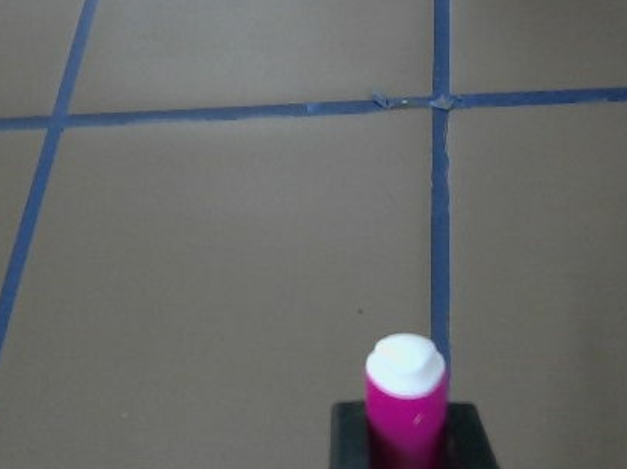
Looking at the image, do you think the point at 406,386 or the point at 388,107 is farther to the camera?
the point at 388,107

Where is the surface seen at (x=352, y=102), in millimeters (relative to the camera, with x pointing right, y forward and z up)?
(24, 429, 80)

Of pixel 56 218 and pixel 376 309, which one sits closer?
pixel 376 309

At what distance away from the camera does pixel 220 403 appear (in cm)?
37.2

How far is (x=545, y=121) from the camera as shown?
1.307 ft

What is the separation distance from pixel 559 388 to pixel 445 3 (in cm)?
24.8

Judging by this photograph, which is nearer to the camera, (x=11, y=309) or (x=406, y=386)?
(x=406, y=386)

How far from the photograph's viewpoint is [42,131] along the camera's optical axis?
18.41 inches

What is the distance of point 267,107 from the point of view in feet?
1.443

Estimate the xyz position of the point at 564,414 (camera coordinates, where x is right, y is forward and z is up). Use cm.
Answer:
(11.8, 33.5, -8.5)

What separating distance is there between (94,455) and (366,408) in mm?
268

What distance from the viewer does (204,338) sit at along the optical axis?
1.272ft

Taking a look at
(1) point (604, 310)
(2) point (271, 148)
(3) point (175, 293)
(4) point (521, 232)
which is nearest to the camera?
(1) point (604, 310)

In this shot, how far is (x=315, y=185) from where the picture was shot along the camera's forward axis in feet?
1.350

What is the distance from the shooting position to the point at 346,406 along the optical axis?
159 mm

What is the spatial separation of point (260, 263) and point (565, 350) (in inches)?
6.55

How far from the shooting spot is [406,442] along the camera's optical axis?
14.1 centimetres

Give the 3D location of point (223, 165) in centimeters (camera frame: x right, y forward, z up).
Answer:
(-5.4, 43.0, 4.1)

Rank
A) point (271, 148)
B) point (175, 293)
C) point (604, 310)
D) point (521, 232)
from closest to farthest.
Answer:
point (604, 310) → point (521, 232) → point (175, 293) → point (271, 148)

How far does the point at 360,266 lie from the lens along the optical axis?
386mm

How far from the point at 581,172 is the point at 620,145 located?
0.027m

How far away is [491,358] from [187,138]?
0.224 meters

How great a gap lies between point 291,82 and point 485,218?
151 mm
